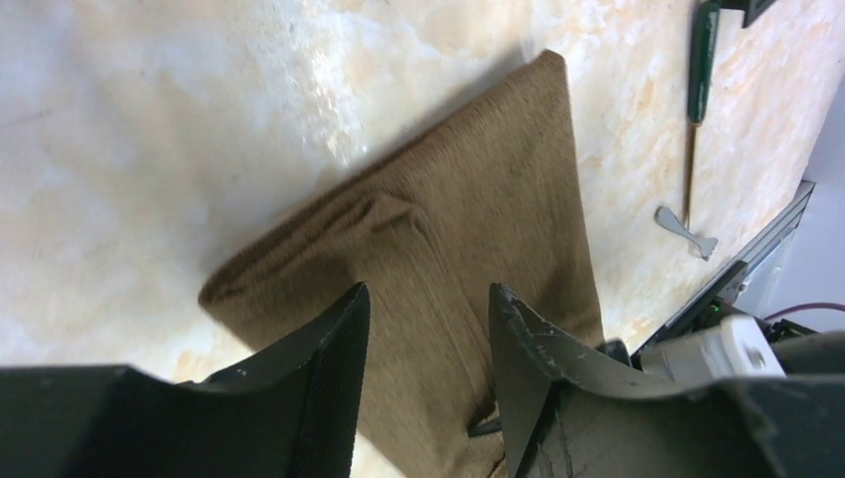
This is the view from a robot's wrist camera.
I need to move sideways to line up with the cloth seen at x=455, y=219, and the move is one centimetre to the right.
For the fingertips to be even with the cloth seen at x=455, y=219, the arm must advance five centimetres.
